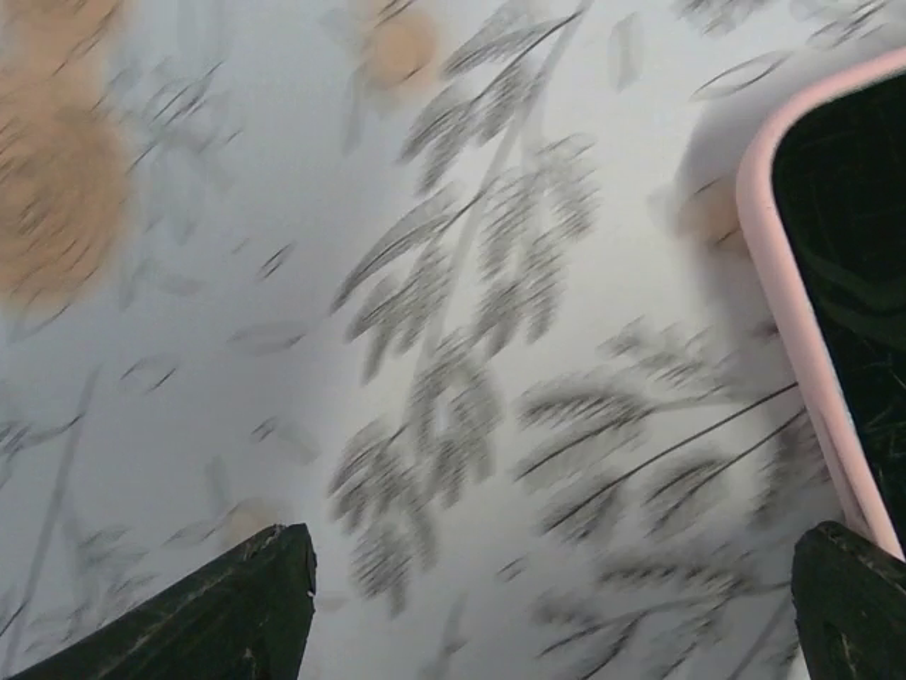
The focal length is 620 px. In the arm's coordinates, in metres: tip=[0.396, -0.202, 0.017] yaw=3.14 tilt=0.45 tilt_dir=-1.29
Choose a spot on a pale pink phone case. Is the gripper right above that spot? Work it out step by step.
Pale pink phone case: at (765, 234)
Spot straight below the gripper: (558, 543)
Offset right in the image ≈ 0.033 m
Offset up in the image ≈ 0.050 m
Image right, in the arm's axes = (cos(yaw), sin(yaw)) = (cos(3.14), sin(3.14)) = (-1.000, 0.002)
Image up, in the arm's axes = (-sin(yaw), cos(yaw)) = (-0.002, -1.000)
Move = offset right × image right + offset up × image up = 0.033 × (-1.000, 0.002) + 0.050 × (-0.002, -1.000) = (-0.033, -0.050) m
New position = tip + move = (0.396, -0.202) + (-0.033, -0.050) = (0.363, -0.252) m
Distance to move = √((-0.033)² + (-0.050)²) = 0.060 m
Lined up (within 0.02 m)? 0.060 ≥ 0.02, so no
